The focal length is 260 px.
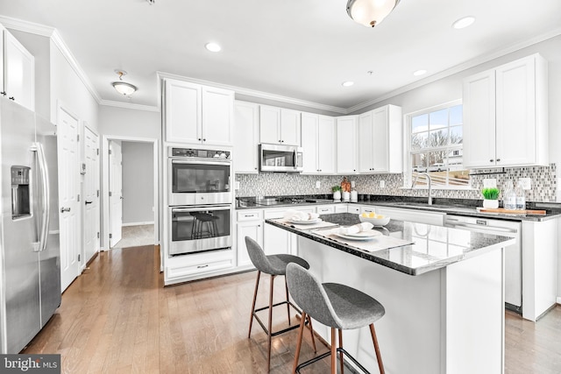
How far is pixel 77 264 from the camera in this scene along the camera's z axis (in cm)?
339

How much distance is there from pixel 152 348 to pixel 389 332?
66.3 inches

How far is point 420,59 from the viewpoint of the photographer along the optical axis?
10.2 feet

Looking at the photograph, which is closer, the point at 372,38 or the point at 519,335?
the point at 519,335

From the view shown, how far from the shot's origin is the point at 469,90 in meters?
2.96

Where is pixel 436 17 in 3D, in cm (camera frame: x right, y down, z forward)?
(141, -153, 232)

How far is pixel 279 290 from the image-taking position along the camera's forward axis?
2.94 meters

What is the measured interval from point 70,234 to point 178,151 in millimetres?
1651

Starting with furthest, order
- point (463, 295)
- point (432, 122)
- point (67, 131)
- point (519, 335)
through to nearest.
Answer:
1. point (432, 122)
2. point (67, 131)
3. point (519, 335)
4. point (463, 295)

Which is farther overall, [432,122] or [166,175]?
[432,122]

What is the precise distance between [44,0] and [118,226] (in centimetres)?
448

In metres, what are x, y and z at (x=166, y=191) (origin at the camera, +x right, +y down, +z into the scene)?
(-1.39, 0.05, 3.12)

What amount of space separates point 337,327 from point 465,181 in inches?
129

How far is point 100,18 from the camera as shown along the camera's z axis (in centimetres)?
236

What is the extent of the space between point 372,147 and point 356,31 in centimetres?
211

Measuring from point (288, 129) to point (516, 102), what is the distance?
9.11 feet

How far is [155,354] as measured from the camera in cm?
184

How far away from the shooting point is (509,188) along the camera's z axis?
2.85 meters

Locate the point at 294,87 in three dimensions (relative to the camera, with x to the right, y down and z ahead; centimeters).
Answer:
(21, -157, 402)

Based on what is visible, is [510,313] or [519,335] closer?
[519,335]

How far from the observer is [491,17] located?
232 cm

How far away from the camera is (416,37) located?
263 centimetres

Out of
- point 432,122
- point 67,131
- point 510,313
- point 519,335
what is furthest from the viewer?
point 432,122
